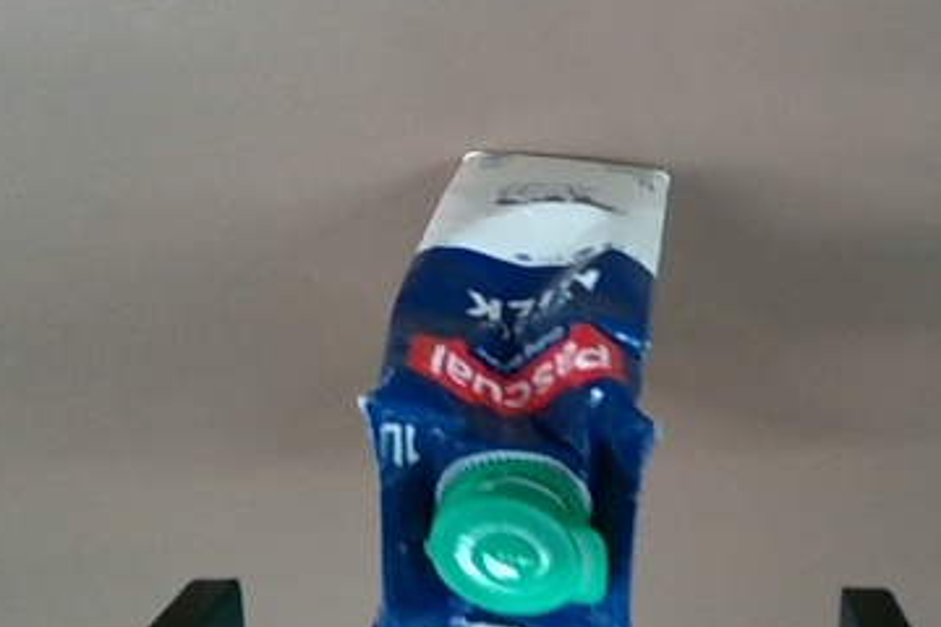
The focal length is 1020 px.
How far must the arm move sideways so the gripper is aligned with the milk in cm? left by 0.7cm
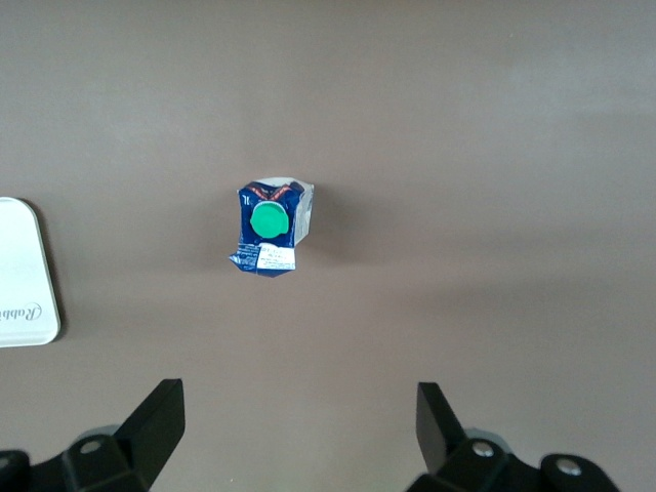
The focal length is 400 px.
How far must the arm move sideways so the gripper is aligned with the milk seen at column 269, row 229 in cm? left by 4.3cm
